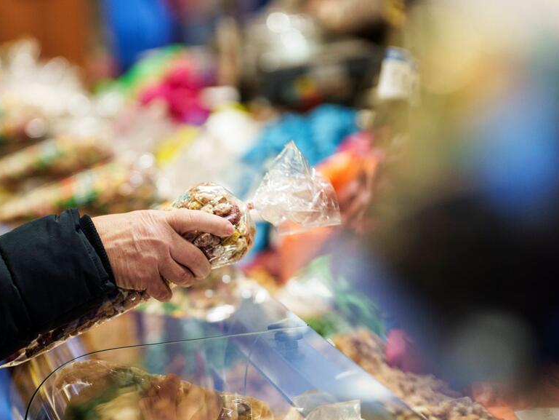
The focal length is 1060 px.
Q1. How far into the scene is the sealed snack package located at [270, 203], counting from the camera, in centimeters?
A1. 106.4

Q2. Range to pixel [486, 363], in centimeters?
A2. 107.6

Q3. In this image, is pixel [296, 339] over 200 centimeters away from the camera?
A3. no

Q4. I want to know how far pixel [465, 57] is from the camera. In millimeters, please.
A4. 1155

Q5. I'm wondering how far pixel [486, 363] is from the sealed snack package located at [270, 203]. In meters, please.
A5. 0.274

